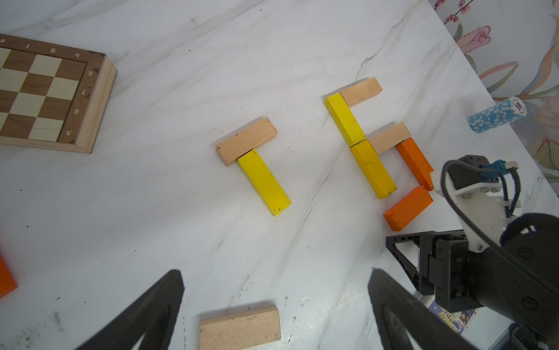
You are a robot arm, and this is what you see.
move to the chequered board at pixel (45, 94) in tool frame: left by 27 centimeters; up by 6 centimeters; forward by 18 centimeters
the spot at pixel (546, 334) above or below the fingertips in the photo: below
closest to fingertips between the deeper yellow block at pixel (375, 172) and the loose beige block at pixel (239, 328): the loose beige block
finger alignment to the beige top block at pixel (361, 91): right by 15 centimeters; up by 5 centimeters
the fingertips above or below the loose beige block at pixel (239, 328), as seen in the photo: above
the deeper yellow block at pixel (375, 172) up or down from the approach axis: down
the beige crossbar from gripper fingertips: 33 centimeters
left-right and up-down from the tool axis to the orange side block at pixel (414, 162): right by 23 centimeters; down by 5 centimeters
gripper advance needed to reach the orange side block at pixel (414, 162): 24 centimeters
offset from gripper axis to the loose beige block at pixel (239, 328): left by 4 centimeters; down by 16 centimeters
